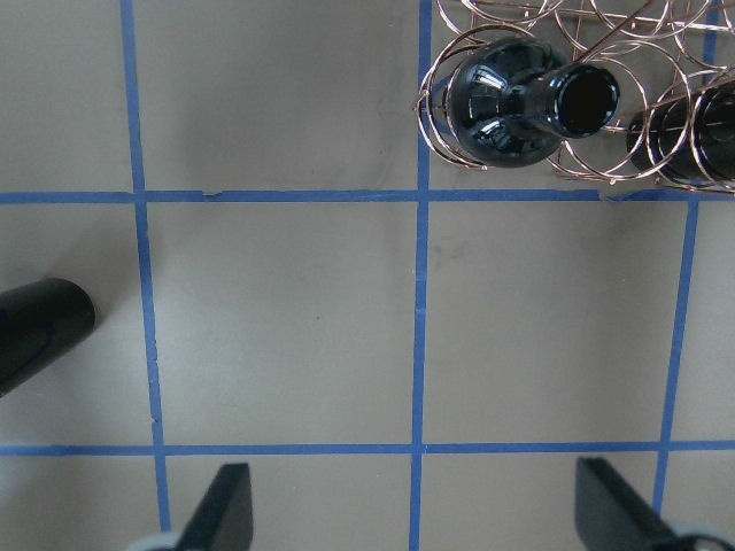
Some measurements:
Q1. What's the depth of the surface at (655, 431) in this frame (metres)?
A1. 0.505 m.

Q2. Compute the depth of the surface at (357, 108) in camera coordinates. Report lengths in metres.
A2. 0.444 m.

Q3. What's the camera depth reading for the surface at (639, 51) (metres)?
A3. 0.436 m.

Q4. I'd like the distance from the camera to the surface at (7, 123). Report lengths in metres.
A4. 0.443 m.

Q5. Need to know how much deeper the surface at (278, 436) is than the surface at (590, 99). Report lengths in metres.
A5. 0.299 m.

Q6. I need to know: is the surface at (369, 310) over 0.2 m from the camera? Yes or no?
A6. Yes.

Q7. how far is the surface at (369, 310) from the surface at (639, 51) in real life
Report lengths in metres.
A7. 0.314 m.

